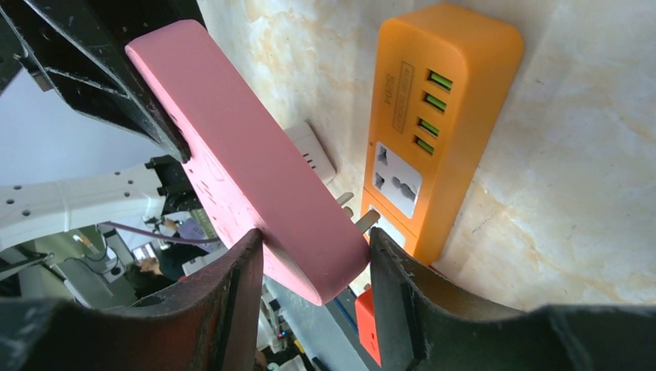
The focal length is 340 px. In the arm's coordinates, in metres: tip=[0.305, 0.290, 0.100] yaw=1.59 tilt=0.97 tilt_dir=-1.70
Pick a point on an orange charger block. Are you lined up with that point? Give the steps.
Orange charger block: at (449, 50)
Where the gripper would land if it went straight down: (406, 188)
Offset right in the image ≈ 0.007 m
Offset up in the image ≈ 0.073 m
Image right, in the arm's axes = (cos(yaw), sin(yaw)) = (cos(1.59), sin(1.59)) = (-0.019, 1.000)
Image up, in the arm's axes = (-sin(yaw), cos(yaw)) = (-1.000, -0.019)
Move = offset right · image right + offset up · image up = 0.007 · (-0.019, 1.000) + 0.073 · (-1.000, -0.019) = (-0.073, 0.006) m
Goal = tip + move = (0.305, 0.290) + (-0.073, 0.006) = (0.232, 0.296) m
Length of the move = √((-0.073)² + 0.006²) = 0.073 m
Lined up (within 0.02 m)? 0.073 ≥ 0.02, so no
